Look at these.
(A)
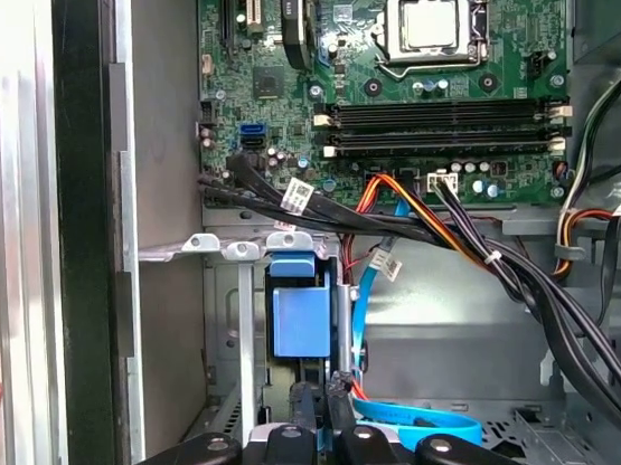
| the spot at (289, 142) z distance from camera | 11.9 inches |
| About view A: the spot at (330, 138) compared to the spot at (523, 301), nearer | the spot at (523, 301) |
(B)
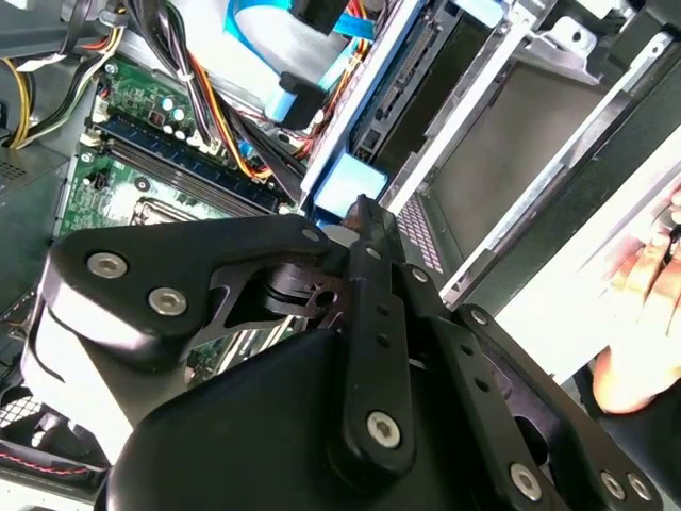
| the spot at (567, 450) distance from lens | 3.5 inches |
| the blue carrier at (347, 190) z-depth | 7.2 inches |
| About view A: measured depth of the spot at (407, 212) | 10.4 inches |
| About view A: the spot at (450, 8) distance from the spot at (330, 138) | 4.6 inches |
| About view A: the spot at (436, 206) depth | 11.5 inches |
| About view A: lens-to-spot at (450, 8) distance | 11.5 inches |
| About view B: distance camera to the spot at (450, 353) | 3.6 inches |
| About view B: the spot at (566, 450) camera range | 3.5 inches |
